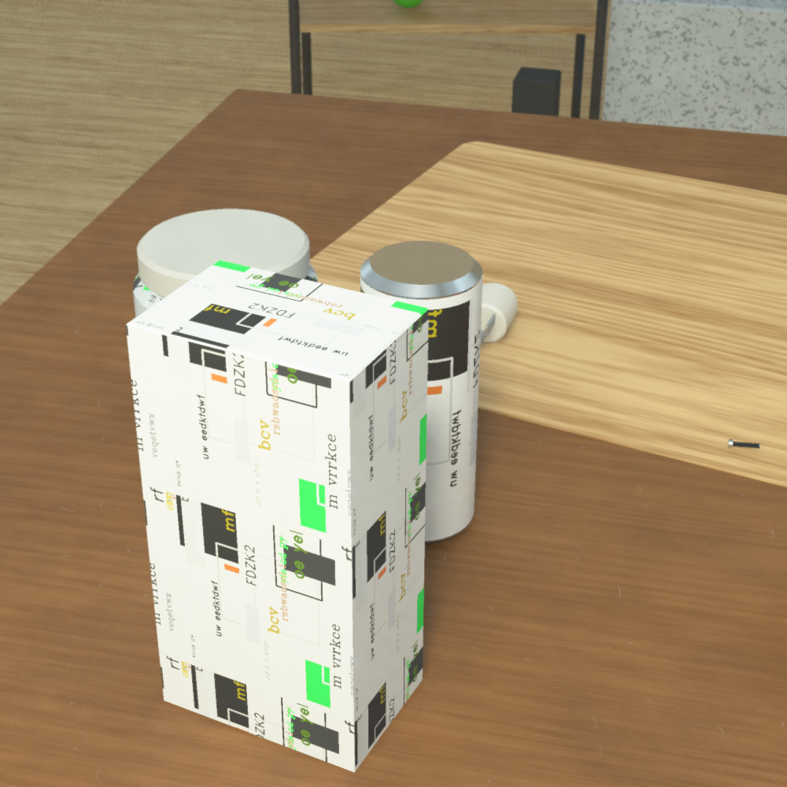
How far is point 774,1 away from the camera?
8.912 ft

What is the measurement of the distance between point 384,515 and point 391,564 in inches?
1.03

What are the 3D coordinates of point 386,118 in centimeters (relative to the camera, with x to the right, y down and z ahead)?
(-0.6, -22.4, 117.9)

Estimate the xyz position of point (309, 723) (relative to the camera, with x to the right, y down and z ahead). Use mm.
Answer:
(-32, 124, 545)

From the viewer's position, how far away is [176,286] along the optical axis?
24.33 inches

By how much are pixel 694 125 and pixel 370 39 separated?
1168 mm

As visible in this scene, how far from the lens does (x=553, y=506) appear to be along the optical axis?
2.295 ft

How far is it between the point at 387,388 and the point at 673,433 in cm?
30.7

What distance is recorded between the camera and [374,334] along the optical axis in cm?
48.7

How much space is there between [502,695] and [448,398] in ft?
0.427

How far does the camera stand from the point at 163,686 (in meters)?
0.576

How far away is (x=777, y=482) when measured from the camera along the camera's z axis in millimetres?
716

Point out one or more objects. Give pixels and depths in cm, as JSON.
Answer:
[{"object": "box", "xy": [285, 503], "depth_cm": 49.8}]

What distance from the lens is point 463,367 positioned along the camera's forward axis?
2.063ft

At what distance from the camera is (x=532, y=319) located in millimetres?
869

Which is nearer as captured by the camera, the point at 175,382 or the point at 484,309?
the point at 175,382

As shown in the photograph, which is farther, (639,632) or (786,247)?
(786,247)

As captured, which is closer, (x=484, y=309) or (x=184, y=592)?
(x=184, y=592)
